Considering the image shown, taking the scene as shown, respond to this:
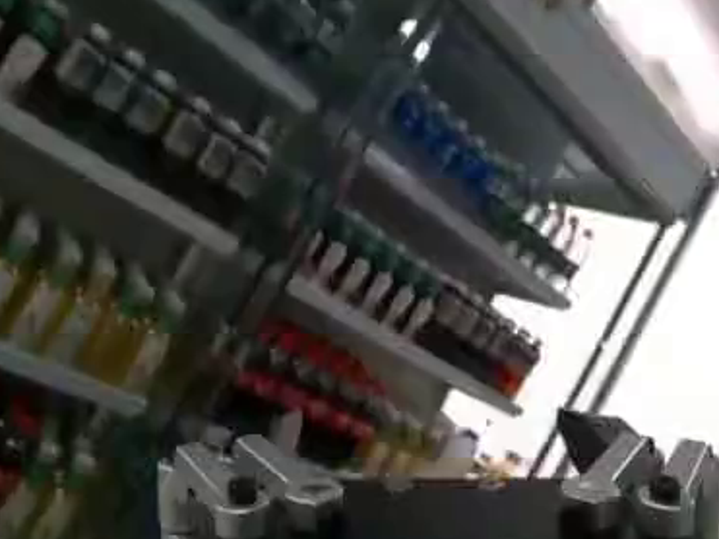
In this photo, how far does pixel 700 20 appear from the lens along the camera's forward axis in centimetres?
269.2

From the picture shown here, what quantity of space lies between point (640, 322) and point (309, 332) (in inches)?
77.01

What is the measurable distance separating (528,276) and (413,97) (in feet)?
1.957

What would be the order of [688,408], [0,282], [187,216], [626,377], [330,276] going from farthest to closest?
[688,408], [626,377], [330,276], [187,216], [0,282]

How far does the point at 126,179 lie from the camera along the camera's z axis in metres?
1.186

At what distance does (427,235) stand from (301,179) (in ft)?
1.992

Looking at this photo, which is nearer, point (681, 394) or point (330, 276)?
point (330, 276)

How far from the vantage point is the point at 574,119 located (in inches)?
63.29

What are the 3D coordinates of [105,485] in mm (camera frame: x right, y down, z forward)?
(-484, 414, 1254)

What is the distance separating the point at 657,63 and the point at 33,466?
104.21 inches

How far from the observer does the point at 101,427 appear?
1.388 m

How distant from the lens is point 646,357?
3027mm

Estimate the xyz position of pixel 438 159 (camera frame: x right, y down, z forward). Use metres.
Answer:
(0.198, -0.270, 1.567)

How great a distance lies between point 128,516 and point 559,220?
1318 millimetres

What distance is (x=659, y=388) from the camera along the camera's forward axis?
10.352 ft

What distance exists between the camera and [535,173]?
2.024 m

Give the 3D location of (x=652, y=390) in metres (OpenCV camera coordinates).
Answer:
(1.469, 0.606, 3.120)

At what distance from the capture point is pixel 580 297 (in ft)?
8.321

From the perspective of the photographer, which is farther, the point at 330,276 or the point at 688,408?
the point at 688,408

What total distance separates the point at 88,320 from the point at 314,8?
774 millimetres

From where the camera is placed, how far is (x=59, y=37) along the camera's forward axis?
1.127 meters

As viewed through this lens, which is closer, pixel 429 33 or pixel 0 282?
pixel 0 282

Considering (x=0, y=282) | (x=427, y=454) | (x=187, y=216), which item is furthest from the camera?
(x=427, y=454)
